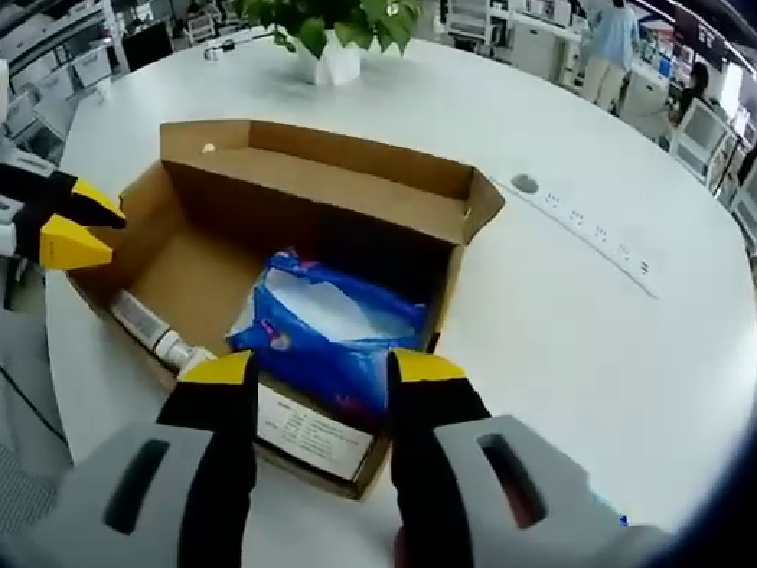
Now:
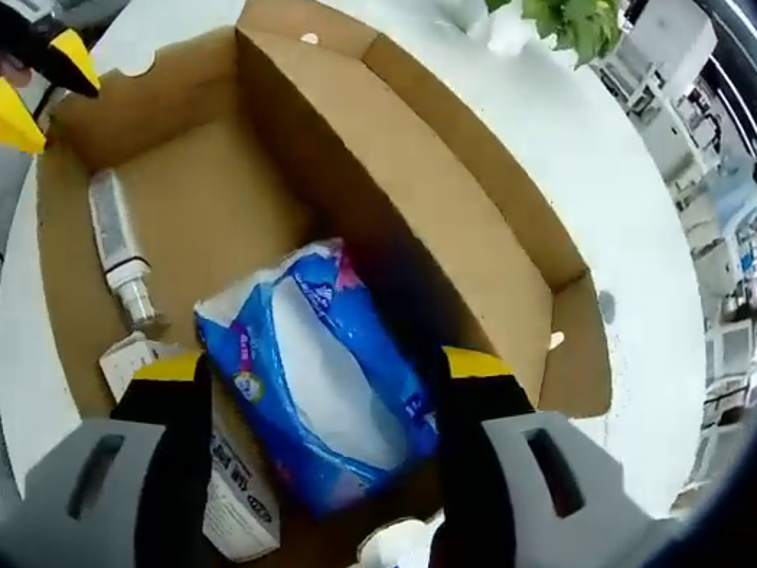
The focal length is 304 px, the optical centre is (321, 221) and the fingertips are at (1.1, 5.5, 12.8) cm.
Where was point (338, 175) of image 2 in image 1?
[269, 216]
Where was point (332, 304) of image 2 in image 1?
[307, 272]
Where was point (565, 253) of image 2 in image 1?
[455, 171]
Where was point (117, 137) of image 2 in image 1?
[119, 266]
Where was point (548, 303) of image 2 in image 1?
[460, 206]
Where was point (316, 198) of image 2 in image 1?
[263, 243]
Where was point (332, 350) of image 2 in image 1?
[321, 296]
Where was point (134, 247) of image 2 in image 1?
[165, 323]
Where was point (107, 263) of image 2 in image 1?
[151, 342]
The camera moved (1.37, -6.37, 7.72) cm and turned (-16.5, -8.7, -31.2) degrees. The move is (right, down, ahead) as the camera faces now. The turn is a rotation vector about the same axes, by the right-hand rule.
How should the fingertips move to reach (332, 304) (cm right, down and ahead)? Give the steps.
In image 1: (307, 272)
Lens distortion: small
Without the rotation = (307, 272) rotated by (16.5, 8.7, 31.2) degrees = (350, 186)
Shift in y = 186 - 304 = -118 px
Pixels from centre = 186 - 221 = -35 px
Depth = (focal length * move down - pixels from centre * move ahead) / shift = (304 * (-6.37) - (-35) * 7.72) / (-118) = (-1936.48 - (-270.2)) / (-118) = -1666.28 / (-118) = 14.1 cm
Right of the camera = (x - centre x) * depth / focal length = (332 - 321) * 14.1 / 304 = 0.5 cm
Down from the camera = (y - centre y) * depth / focal length = (304 - 221) * 14.1 / 304 = 3.8 cm
Offset = (right, down, depth) - fingertips = (0.5, 3.8, 14.1) - (1.1, 5.5, 12.8) = (-0.6, -1.7, 1.3) cm
Would the fingertips close on that exact spot? maybe
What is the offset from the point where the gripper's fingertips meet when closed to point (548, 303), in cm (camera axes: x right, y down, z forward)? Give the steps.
In image 1: (460, 206)
Lens distortion: too large to triangulate
Depth: about 17.0 cm
Right of the camera: about 16.6 cm
Down from the camera: about 6.0 cm
Offset = (right, down, depth) - fingertips = (16.6, 6.0, 17.0) - (1.1, 5.5, 12.8) = (15.5, 0.5, 4.2) cm
Would the fingertips close on that exact spot? no
